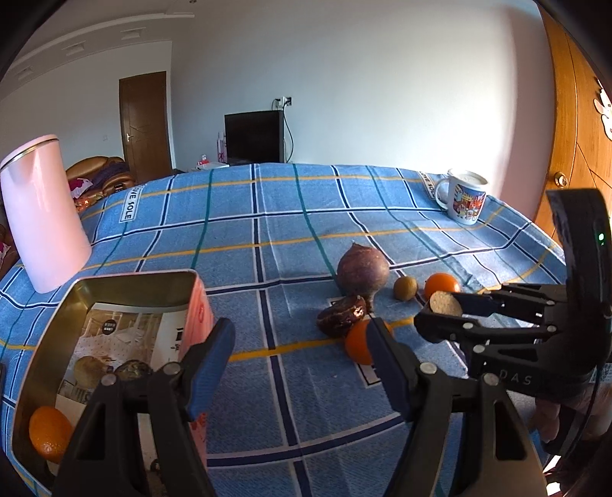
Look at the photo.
From the lens, point (302, 408) is about 5.1 inches away.
From the lens, point (264, 387) is about 5.6 inches away.
From the lens, point (244, 224) is about 13.2 inches away.
From the lens, point (156, 212) is about 13.2 inches away.
From the lens, point (245, 133) is about 65.2 inches away.
From the lens, point (430, 169) is about 40.6 inches away.
Point (244, 224) and point (302, 408) sit about 10.5 inches from each other.
Along the camera's viewing axis, point (140, 137) is 114.0 inches out.
